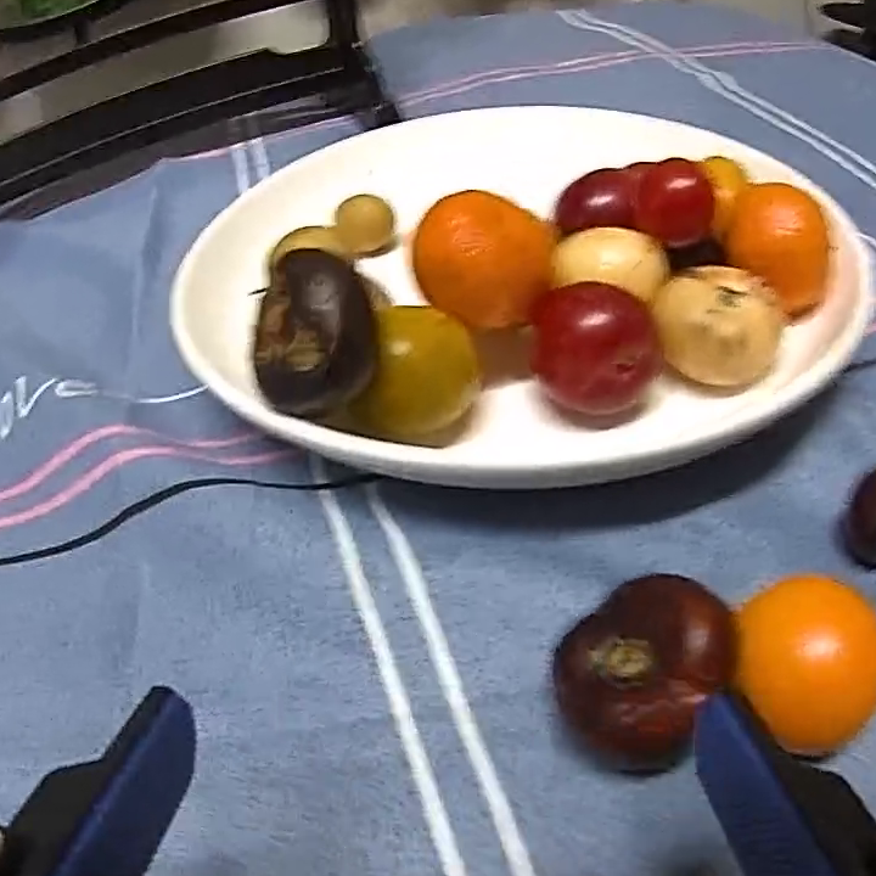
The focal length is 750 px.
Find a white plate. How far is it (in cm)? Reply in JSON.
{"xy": [518, 152], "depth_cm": 34.2}
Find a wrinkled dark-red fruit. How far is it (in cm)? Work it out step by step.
Location: (634, 674)
Edge pixels: (590, 747), (695, 581)
Apparent span = sqrt((695 - 590)^2 + (747 - 581)^2) = 196 px
Physical span: about 4.0 cm
Depth = focal length * physical span / apparent span = 750 * 4.0 / 196 = 15.3 cm
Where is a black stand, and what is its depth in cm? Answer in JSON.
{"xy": [336, 76], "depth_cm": 44.8}
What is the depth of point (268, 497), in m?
0.212
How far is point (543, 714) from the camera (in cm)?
16.5
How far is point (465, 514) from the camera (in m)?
0.208
